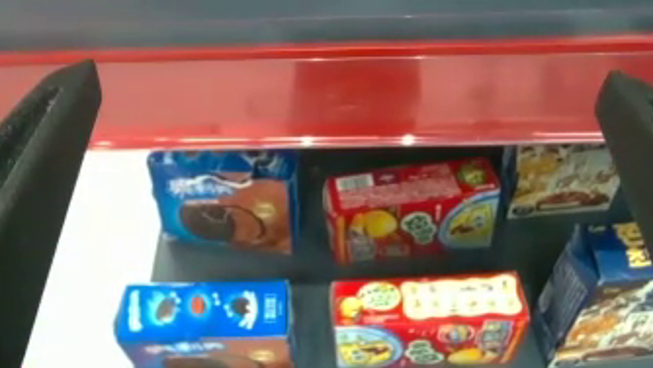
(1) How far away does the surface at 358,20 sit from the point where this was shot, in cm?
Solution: Approximately 22.8cm.
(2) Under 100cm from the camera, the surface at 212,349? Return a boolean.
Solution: True
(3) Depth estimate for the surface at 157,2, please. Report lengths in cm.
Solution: Depth: 23.8cm.
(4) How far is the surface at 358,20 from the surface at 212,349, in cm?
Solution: About 35.5cm, straight-line.
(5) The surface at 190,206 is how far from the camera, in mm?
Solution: About 595mm.
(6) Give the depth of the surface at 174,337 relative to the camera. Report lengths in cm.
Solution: The depth is 50.2cm.
